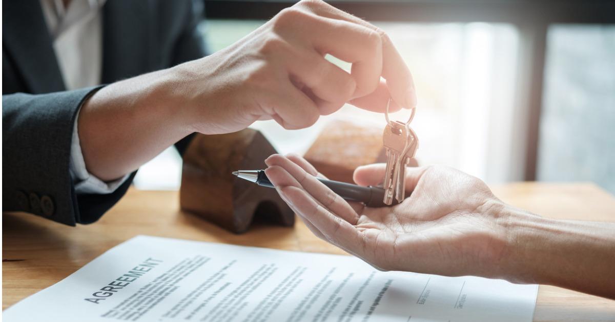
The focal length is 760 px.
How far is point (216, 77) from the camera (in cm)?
52.2
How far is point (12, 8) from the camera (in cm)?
72.7
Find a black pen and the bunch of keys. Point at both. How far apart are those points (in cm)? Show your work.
Black pen: at (334, 186), depth ~ 54.9 cm
Bunch of keys: at (397, 155), depth ~ 54.6 cm
Difference in the image plane ~ 5.0 cm
Depth difference = 54.9 - 54.6 = 0.3 cm
Distance = sqrt(difference in the image plane**2 + depth difference**2) = sqrt(5.0**2 + 0.3**2) = 5.0 cm
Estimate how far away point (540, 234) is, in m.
0.481
